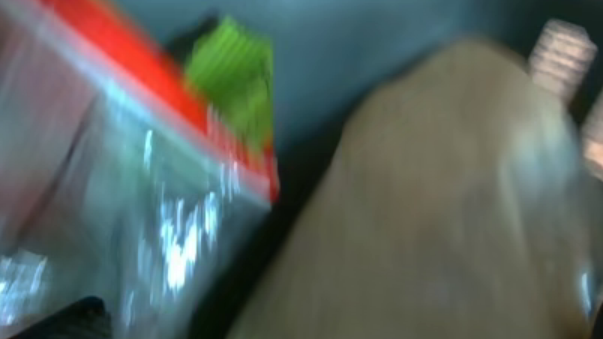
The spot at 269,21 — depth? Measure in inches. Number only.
5.7
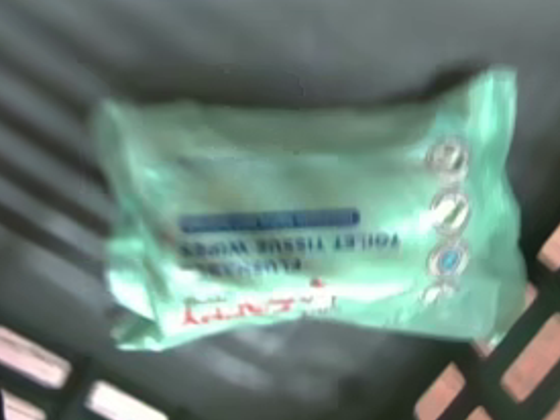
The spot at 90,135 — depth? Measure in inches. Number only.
8.4
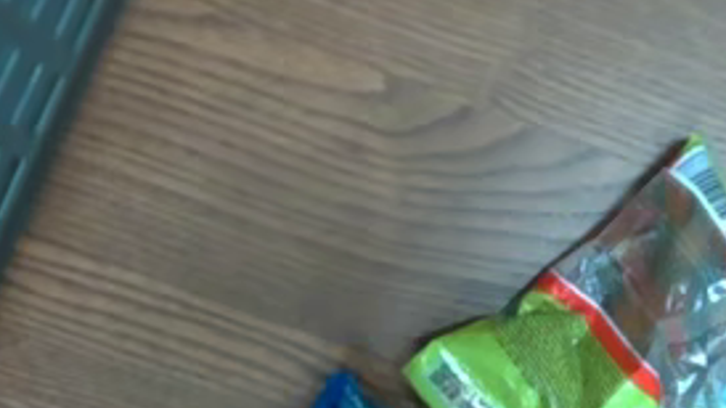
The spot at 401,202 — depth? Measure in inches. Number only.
15.6
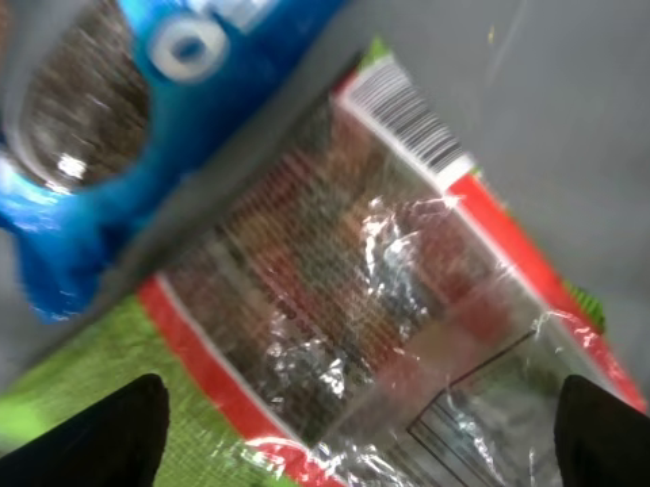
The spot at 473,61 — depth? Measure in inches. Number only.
5.8
